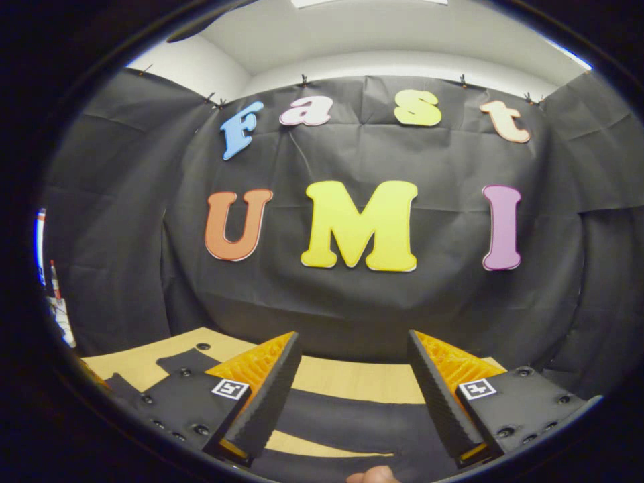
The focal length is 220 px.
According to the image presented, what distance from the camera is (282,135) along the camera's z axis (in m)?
0.736

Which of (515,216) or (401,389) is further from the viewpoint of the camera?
(515,216)

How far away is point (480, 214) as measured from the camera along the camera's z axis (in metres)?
0.570

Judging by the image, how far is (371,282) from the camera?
2.055ft

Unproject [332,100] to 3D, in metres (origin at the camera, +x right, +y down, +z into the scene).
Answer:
(0.015, -0.676, 0.738)

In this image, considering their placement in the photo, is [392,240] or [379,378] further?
[392,240]

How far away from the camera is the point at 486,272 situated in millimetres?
537

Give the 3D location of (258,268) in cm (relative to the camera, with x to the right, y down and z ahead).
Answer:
(-22.0, 10.3, 71.6)

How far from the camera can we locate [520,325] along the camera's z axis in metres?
0.472

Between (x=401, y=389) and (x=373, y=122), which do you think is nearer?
(x=401, y=389)

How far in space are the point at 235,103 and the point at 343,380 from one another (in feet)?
4.215

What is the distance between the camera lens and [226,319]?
2.318 feet

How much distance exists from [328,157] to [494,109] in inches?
33.88

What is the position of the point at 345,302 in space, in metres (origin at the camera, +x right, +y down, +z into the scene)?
(0.068, 0.212, 0.637)

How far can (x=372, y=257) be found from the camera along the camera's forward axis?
2.092 ft

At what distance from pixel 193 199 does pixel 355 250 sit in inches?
25.31

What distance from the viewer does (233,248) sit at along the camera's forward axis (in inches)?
28.25

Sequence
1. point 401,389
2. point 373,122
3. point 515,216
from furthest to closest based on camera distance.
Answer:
point 373,122 > point 515,216 > point 401,389

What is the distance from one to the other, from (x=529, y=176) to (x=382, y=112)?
681 mm

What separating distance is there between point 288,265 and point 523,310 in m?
0.862

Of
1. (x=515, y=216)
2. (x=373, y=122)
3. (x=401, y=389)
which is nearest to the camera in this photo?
(x=401, y=389)

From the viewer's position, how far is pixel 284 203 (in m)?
0.728

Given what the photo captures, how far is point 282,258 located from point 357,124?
25.13 inches
